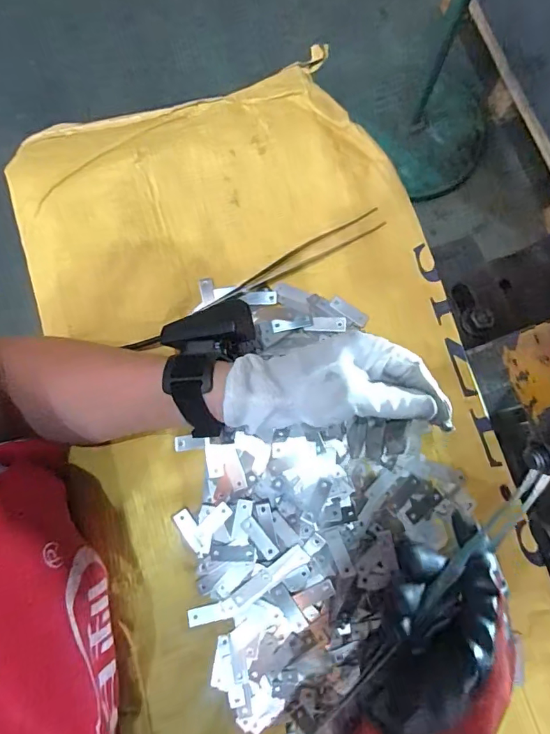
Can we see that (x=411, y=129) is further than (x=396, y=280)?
Yes

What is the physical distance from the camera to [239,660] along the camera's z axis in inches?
13.37

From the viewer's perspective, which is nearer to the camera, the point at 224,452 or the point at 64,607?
the point at 64,607

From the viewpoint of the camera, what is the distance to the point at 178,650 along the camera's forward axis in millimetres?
339

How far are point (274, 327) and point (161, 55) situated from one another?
4.724ft

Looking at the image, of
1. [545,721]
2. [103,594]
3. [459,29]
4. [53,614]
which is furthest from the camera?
[459,29]

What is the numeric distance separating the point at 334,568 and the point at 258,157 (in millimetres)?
350

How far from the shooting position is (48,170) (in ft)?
1.40

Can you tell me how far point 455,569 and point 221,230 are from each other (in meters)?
0.32

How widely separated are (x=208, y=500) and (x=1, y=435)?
172 millimetres

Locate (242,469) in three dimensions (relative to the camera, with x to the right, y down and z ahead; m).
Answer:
(-0.027, 0.083, 0.365)

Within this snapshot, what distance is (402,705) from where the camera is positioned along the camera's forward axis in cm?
25.7

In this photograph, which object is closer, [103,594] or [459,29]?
[103,594]

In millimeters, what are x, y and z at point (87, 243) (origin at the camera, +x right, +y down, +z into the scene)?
(-168, -111, 404)

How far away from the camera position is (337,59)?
1.25m

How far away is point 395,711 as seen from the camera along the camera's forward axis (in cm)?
25.6

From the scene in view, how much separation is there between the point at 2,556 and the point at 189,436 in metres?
0.16

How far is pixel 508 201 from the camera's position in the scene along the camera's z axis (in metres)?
1.15

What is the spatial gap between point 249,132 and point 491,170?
991mm

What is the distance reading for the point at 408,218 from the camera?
39.5 centimetres

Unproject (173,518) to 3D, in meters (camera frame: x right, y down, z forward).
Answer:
(-0.080, 0.120, 0.357)

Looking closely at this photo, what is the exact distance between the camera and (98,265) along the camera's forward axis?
402 mm

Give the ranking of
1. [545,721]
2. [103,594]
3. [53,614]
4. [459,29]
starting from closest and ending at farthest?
[53,614] < [103,594] < [545,721] < [459,29]
